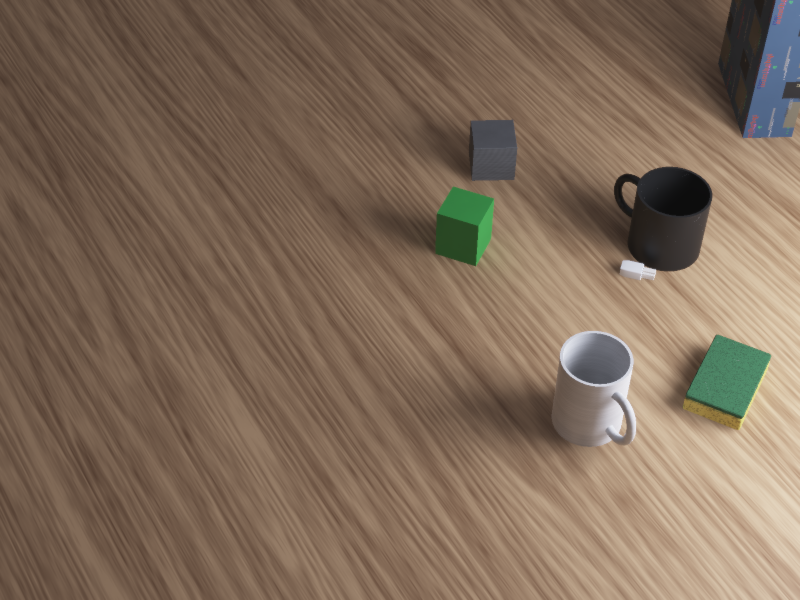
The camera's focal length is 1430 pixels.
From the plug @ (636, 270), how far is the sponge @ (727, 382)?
About 0.20 m, straight-line.
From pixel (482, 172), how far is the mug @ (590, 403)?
About 0.43 m, straight-line.
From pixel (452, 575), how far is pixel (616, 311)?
About 0.41 m, straight-line.
